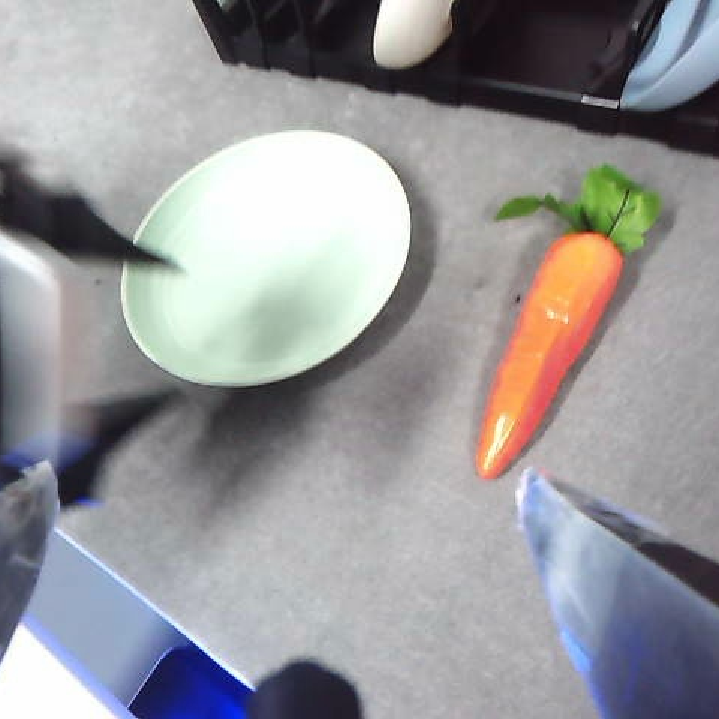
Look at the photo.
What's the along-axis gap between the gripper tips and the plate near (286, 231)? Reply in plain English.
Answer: The approach depth from the fingertips to the plate near (286, 231) is about 358 millimeters.
